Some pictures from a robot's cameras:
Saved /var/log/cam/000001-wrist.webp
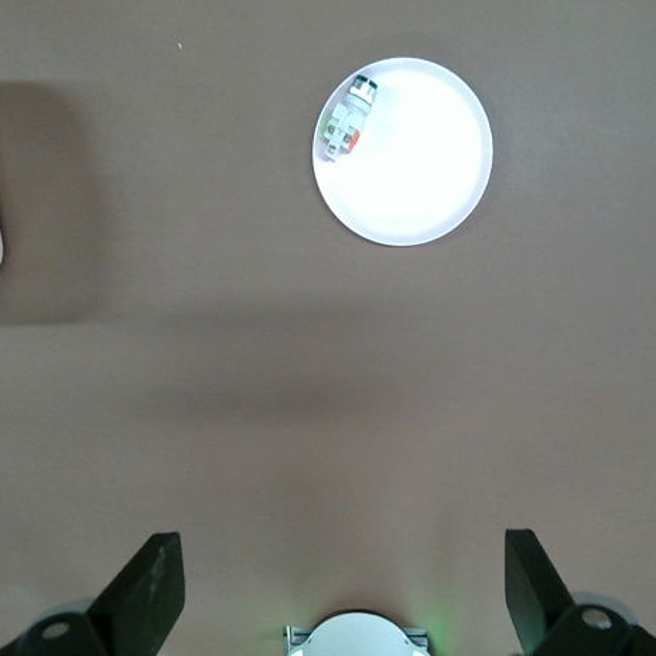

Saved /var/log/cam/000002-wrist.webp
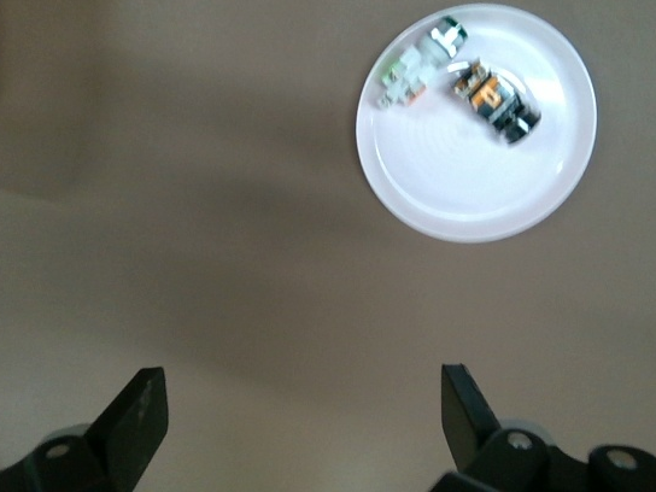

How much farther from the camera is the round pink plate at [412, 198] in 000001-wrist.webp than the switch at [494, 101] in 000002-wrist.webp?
0.235 meters.
